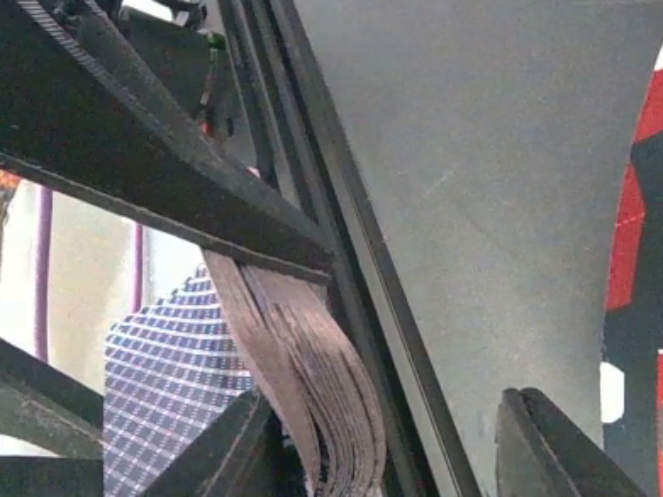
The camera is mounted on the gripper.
Compared to the spot at pixel (216, 202), how much farther from the lens is the spot at pixel (509, 195)? [inches] Roughly is fine.
5
How far does the camera sit from the spot at pixel (289, 85)? [inches] Roughly is fine.
14
Depth of the spot at pixel (190, 348) from the viewer? [inches] Roughly is fine.
5
The spot at pixel (467, 453) or the spot at pixel (339, 340), farther from camera?
spot at pixel (467, 453)
Estimate depth: the spot at pixel (238, 173). [inches] Roughly is fine.
5
How far apart are the spot at pixel (509, 195) and the spot at pixel (216, 202) in real space, point to point? [inches] Roughly is fine.
6
